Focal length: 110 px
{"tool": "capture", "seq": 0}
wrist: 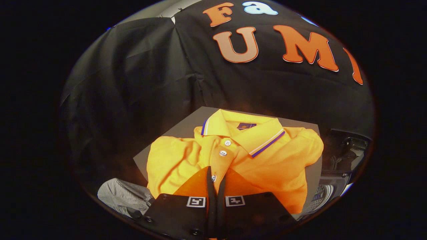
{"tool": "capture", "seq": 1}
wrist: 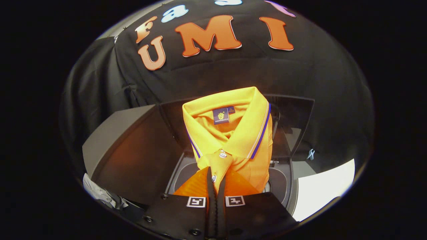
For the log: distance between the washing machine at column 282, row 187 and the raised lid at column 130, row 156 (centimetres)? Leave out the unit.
44.7
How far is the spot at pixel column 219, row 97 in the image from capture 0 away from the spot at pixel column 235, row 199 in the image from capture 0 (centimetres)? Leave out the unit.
95.4
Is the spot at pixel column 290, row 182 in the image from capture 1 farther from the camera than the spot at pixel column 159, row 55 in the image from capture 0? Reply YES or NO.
NO
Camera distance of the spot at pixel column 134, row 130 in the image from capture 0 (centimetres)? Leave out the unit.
69.4
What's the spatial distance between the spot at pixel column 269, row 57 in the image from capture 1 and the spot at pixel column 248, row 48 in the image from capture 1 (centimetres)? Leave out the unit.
12.7
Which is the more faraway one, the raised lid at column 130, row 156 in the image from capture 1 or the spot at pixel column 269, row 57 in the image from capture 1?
spot at pixel column 269, row 57 in the image from capture 1
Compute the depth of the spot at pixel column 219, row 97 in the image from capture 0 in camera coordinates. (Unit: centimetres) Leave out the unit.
95.6
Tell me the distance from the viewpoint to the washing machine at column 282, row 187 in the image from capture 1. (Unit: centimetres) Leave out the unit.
22.9
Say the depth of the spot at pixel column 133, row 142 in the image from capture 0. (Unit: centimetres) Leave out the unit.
69.6
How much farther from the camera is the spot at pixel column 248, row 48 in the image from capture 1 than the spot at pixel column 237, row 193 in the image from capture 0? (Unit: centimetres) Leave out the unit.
36.7
